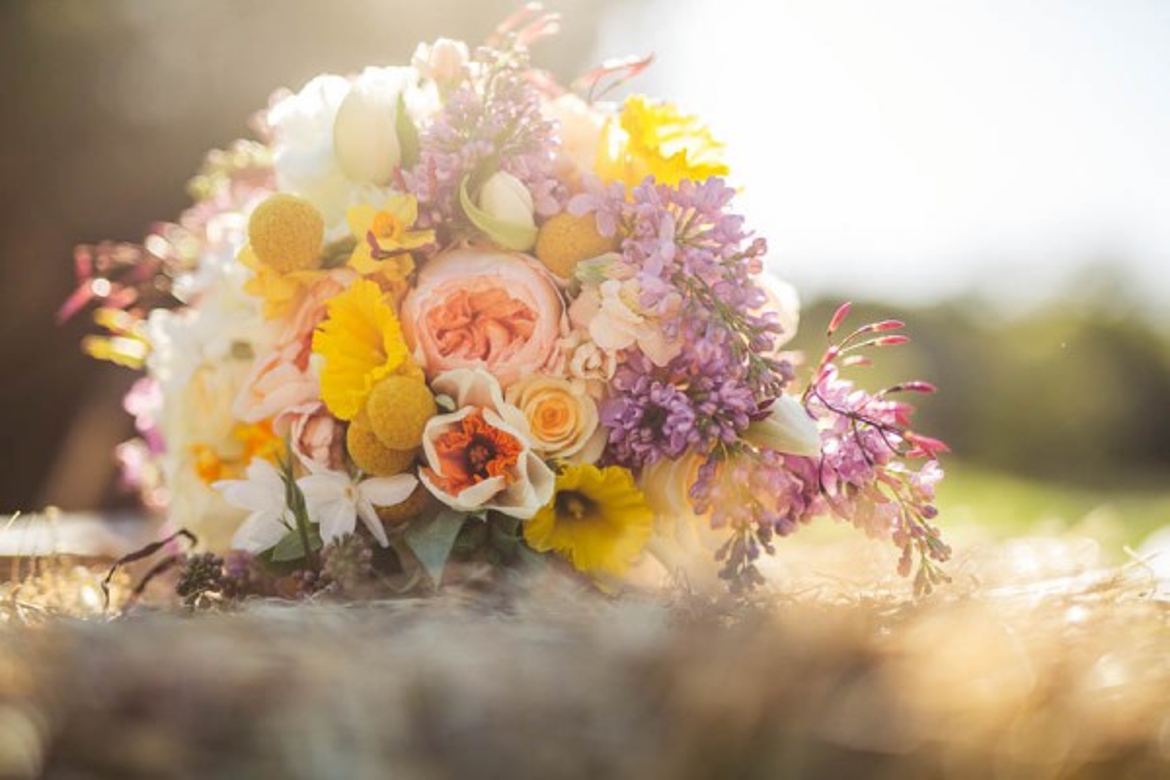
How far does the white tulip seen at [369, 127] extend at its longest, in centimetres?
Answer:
4.8 centimetres
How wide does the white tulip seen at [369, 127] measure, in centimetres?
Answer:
2.7 centimetres
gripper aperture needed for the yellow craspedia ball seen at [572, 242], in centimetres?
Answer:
3.2 centimetres
